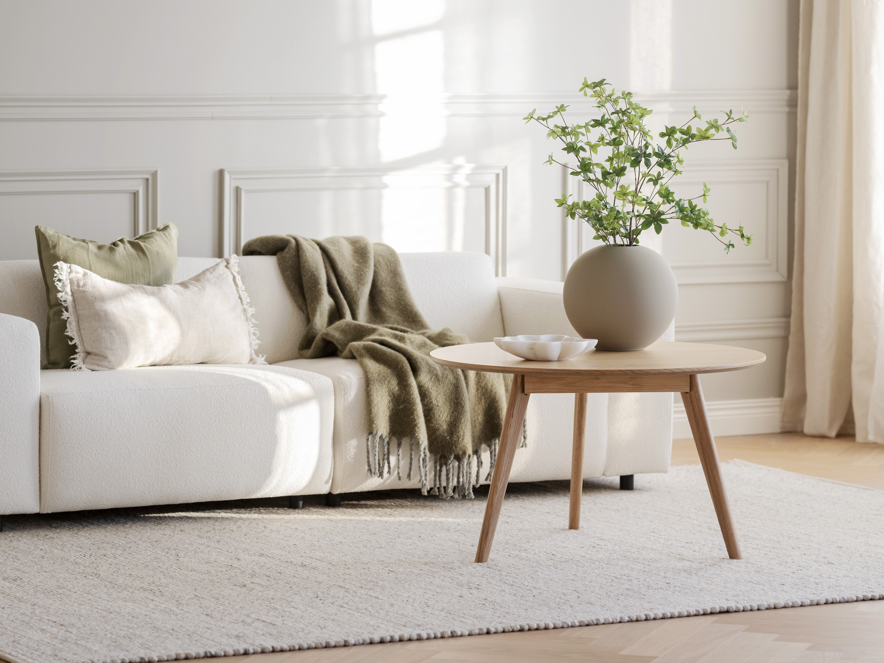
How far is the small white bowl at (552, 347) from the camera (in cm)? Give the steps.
Endpoints: (493, 342), (598, 342)
Physical size ≈ 27.2 cm
Size in pixels = 598 − 493 = 105 px
Focal length ≈ 3570 px
Distance from the camera = focal length × physical size / size in pixels = 3570 × 27.2 / 105 = 924.8 cm
